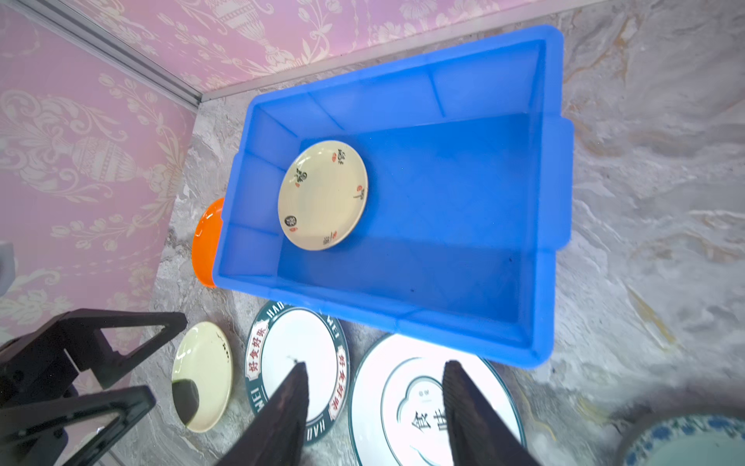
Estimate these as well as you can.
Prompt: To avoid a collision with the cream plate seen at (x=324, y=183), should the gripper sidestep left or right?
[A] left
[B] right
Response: B

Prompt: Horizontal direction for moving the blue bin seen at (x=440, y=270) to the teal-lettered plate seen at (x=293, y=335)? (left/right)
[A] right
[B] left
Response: B

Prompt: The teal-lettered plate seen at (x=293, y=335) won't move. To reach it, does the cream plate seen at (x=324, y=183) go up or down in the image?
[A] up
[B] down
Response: B

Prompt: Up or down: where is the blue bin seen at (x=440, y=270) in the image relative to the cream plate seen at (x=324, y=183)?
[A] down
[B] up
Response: A

